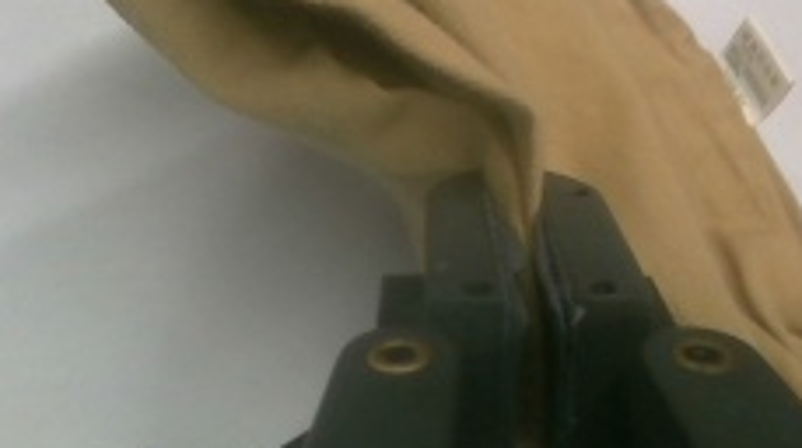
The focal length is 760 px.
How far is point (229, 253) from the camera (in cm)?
16.1
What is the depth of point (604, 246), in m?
0.089
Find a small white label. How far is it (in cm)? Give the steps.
Position in the image: (761, 82)
Opposite edges: (732, 36), (773, 105)
Apparent span = sqrt((773 - 732)^2 + (105 - 36)^2) = 80 px
Actual span ≈ 2.9 cm
Distance = focal length * actual span / apparent span = 760 * 2.9 / 80 = 27.6 cm
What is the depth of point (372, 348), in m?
0.074
